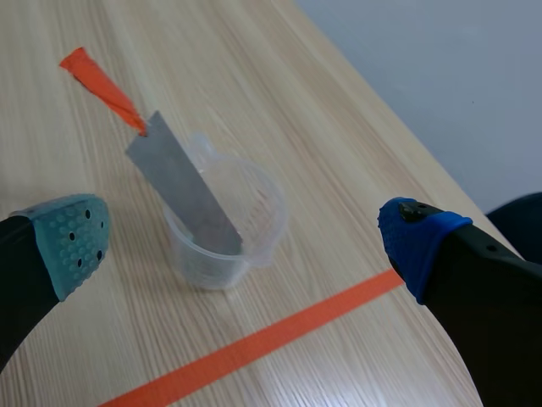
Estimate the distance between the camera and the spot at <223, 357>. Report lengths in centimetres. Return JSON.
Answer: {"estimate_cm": 26.4}
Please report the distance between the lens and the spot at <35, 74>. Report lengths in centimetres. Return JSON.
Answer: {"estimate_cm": 37.3}
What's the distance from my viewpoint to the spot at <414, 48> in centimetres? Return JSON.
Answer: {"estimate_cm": 80.6}
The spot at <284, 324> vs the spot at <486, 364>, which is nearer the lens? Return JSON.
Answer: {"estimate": "spot at <486, 364>"}
